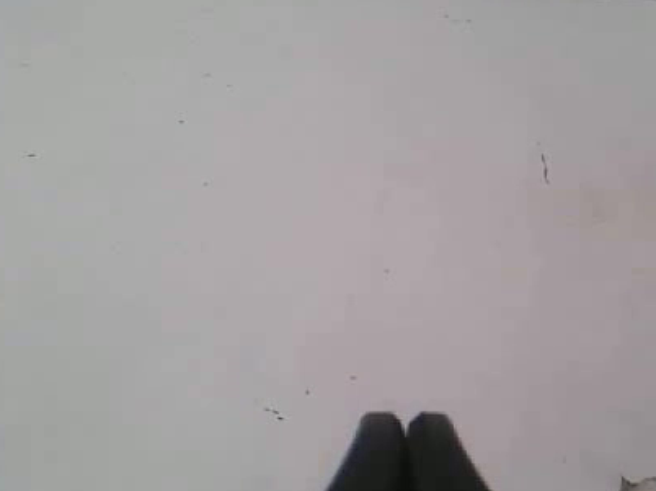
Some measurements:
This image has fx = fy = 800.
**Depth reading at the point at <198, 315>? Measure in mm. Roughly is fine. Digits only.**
342

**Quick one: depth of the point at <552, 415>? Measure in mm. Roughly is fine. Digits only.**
307

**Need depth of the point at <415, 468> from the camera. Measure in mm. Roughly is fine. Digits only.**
96

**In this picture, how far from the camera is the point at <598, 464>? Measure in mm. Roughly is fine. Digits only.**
290

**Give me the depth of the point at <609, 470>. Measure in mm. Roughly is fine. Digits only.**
288

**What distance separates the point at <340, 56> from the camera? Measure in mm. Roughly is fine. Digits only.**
535

